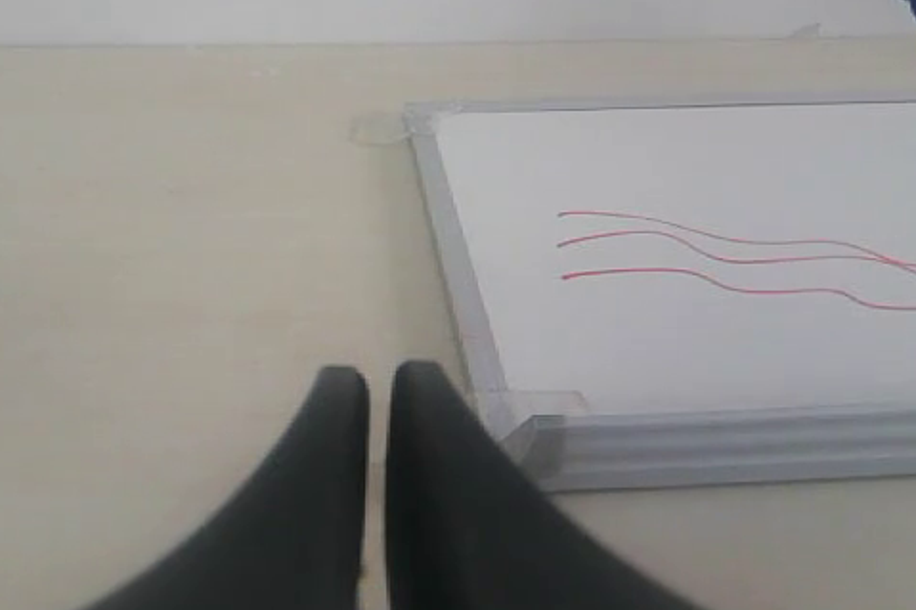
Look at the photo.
sideways offset the whiteboard at (691, 173) vs gripper
(Unit: centimetres)
16.8 cm to the right

i need the depth for the whiteboard at (691, 173)
(Unit: centimetres)
52.1 cm

So is the marker at (769, 259) left of the fingers, or right of them?
right

Would the gripper still be short of the marker at (769, 259) after advancing 69 cm in the direction it points?
no

